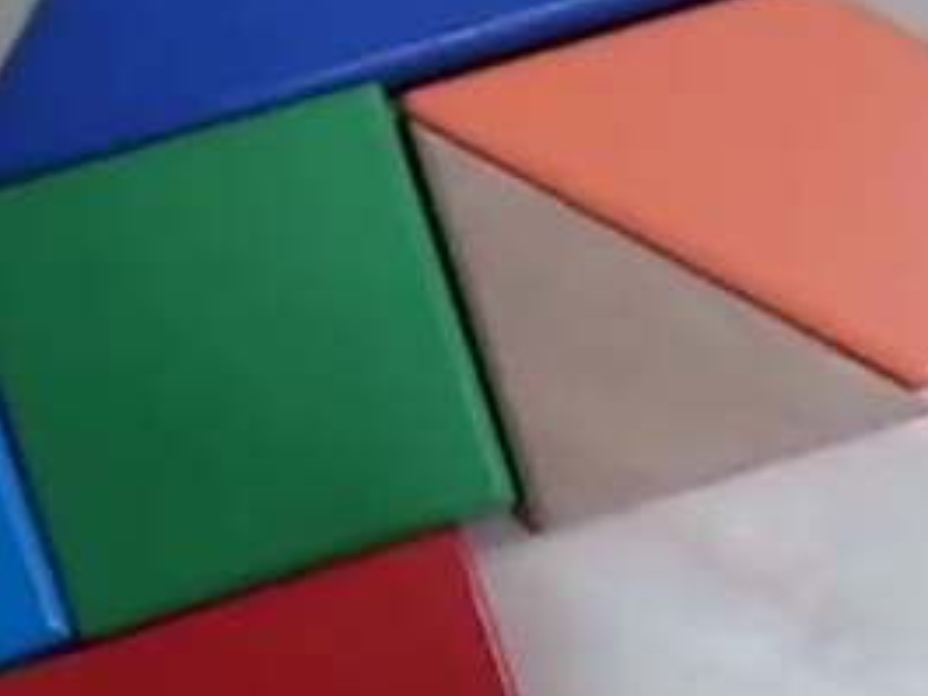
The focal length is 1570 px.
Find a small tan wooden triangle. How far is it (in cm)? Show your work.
Location: (646, 386)
Endpoints: (533, 518), (672, 263)
Span in pixels = sqrt((672 - 533)**2 + (518 - 263)**2) = 290 px
Actual span ~ 2.5 cm
Depth = focal length * actual span / span in pixels = 1570 * 2.5 / 290 = 13.5 cm
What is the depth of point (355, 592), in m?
0.137
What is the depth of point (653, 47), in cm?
14.0
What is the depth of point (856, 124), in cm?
14.2
